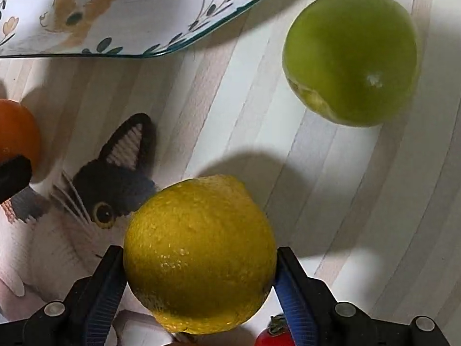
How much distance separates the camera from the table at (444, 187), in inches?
4.2 inches

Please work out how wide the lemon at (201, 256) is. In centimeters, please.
5.5 centimeters

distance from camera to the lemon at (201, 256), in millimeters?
89 millimeters

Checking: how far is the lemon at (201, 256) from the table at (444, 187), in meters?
0.125 meters

